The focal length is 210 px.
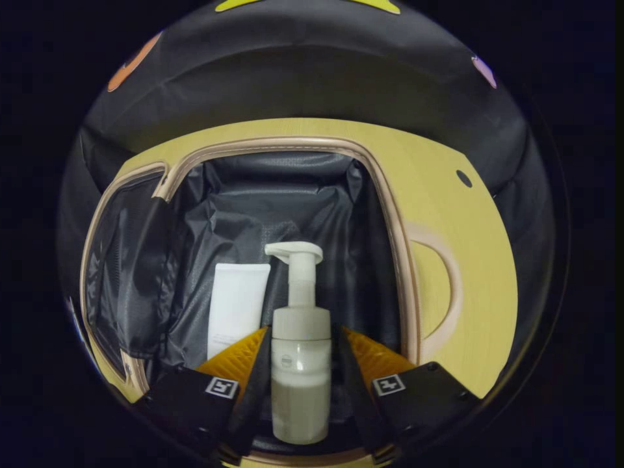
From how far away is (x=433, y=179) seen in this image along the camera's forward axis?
31.4 centimetres

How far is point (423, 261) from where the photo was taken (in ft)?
0.787

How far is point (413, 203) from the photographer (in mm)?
280

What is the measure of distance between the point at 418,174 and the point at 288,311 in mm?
319

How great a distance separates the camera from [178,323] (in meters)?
0.177

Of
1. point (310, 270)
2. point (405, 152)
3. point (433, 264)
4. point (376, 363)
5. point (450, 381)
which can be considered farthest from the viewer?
point (405, 152)

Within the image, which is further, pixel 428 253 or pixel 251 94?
pixel 251 94

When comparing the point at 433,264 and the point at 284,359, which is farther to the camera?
the point at 433,264

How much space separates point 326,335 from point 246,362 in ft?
0.171

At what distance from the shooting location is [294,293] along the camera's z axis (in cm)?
13.1

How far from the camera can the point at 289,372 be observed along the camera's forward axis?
97 millimetres

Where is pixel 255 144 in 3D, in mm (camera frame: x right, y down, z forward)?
(-64, -119, 223)

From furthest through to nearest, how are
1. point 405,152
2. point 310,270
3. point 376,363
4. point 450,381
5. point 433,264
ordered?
point 405,152
point 433,264
point 310,270
point 376,363
point 450,381

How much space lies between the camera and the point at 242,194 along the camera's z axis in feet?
0.869

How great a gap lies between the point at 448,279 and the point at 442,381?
0.713 feet

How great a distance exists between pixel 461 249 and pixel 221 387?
314 millimetres

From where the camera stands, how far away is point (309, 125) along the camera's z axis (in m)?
0.376

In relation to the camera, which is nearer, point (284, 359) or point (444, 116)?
point (284, 359)

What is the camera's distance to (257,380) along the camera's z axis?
72 millimetres

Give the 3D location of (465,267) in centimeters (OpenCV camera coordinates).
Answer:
(20.9, 4.5, 23.4)

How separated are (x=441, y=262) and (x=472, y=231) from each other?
99 millimetres

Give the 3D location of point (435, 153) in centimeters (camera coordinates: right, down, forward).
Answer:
(25.6, -19.5, 36.3)
